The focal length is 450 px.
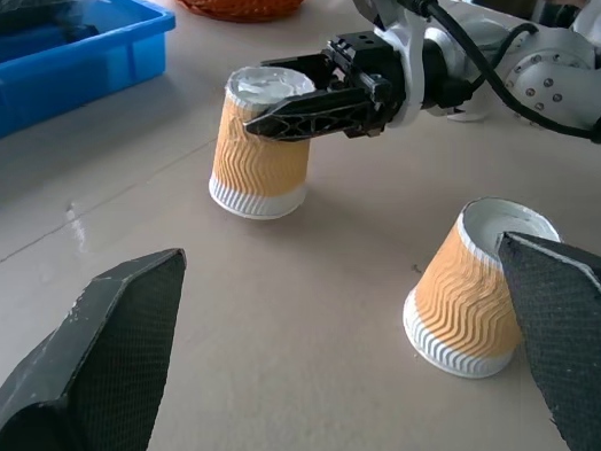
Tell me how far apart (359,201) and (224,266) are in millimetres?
122

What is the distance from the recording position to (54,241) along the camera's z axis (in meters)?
0.310

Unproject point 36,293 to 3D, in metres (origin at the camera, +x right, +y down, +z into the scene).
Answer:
(-0.164, 0.042, 0.277)

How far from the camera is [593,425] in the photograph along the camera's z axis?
7.0 centimetres

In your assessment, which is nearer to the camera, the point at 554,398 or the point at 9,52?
the point at 554,398

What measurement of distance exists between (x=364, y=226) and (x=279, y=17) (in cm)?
40.2

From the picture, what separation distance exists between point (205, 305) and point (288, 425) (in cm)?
9.0

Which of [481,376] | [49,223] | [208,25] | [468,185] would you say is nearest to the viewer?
[481,376]

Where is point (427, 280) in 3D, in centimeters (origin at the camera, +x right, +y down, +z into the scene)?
(7.1, 3.1, 25.5)

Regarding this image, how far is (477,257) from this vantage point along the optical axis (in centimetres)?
21.4

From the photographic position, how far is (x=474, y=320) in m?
0.230

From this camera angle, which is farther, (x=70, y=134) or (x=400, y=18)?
(x=70, y=134)

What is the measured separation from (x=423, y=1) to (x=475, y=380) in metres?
0.216

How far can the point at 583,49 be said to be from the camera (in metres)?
0.290

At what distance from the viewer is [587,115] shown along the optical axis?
0.967ft

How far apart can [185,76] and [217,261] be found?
0.268m

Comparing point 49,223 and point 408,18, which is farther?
point 49,223

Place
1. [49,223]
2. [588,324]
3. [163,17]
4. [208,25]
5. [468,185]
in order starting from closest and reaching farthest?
[588,324] → [49,223] → [468,185] → [163,17] → [208,25]

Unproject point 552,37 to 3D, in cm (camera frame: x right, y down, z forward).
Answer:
(16.3, -12.2, 29.2)

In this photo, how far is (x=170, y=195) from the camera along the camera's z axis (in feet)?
1.148

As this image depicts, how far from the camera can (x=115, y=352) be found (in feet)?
0.222

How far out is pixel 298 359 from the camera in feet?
0.841

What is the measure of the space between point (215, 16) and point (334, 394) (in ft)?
1.722
